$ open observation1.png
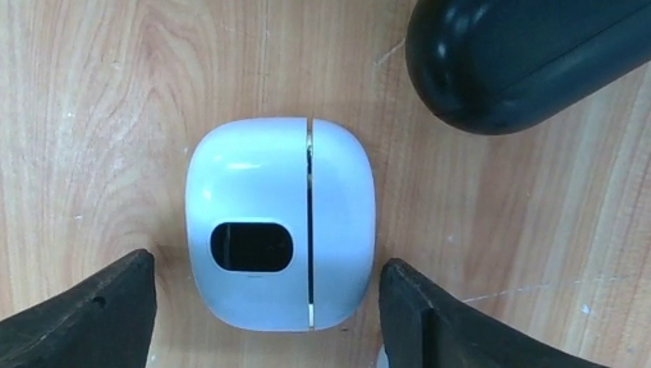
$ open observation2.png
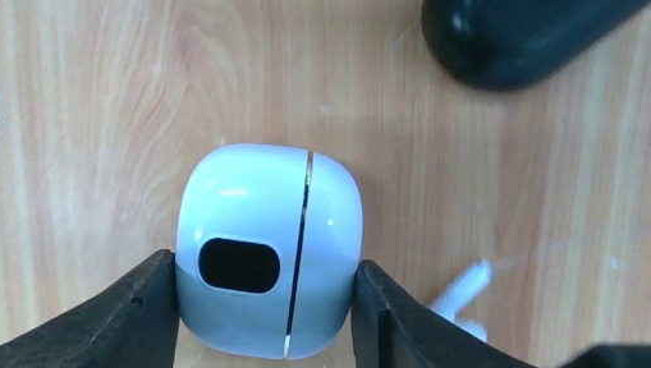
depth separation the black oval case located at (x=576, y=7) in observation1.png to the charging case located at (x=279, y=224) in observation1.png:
0.022 metres
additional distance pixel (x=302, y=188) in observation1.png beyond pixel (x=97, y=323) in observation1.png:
0.029 metres
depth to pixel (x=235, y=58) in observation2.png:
0.146 metres
